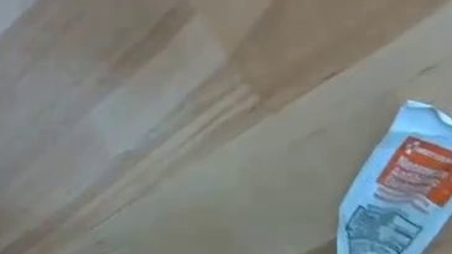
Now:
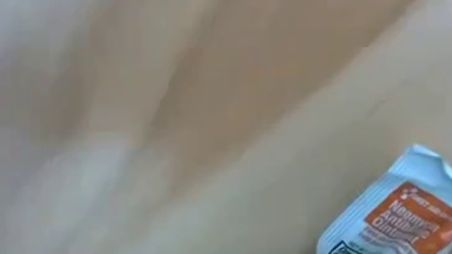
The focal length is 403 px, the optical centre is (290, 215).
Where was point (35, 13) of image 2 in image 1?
out of view
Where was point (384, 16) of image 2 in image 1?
out of view
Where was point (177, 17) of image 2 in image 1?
out of view
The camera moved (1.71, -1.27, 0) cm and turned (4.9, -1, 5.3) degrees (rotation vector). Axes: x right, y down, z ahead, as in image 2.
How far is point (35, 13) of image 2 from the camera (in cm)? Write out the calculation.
In image 1: out of view, so can't triangulate
Depth: about 7.5 cm
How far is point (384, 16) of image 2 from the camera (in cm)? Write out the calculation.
In image 1: out of view, so can't triangulate
Depth: about 8.1 cm
